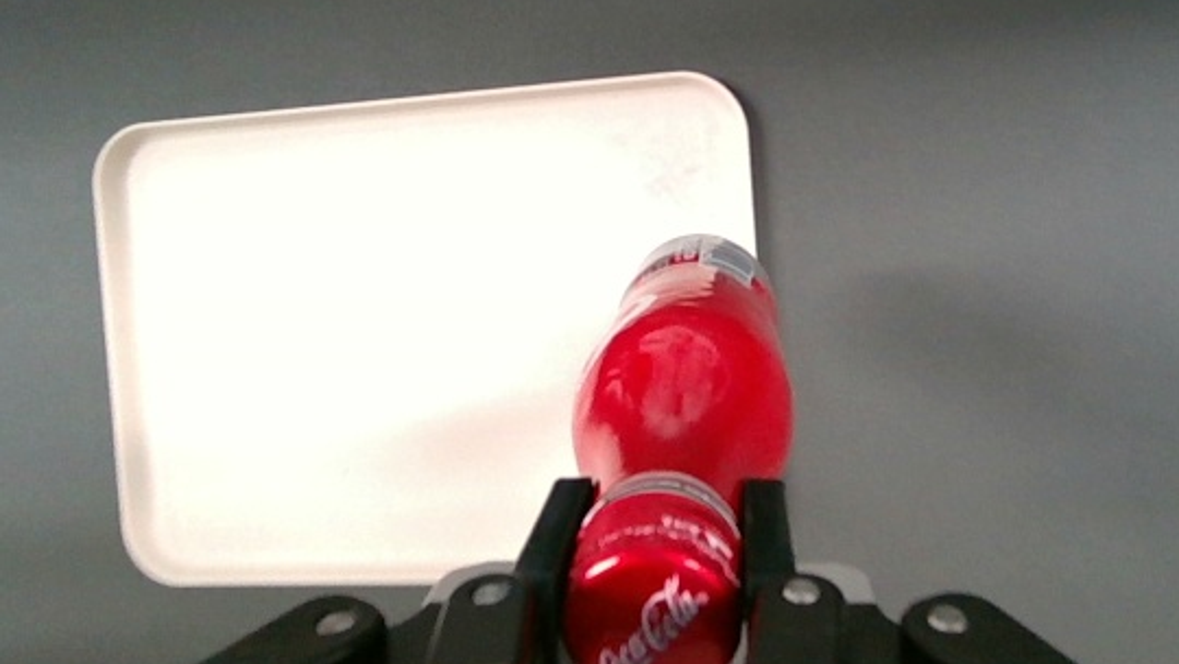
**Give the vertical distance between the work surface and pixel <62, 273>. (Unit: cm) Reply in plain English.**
Relative to the work surface, the height of pixel <62, 273> is 0.0 cm.

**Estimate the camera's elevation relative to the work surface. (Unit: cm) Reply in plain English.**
The lens's height over the work surface is 43.7 cm.

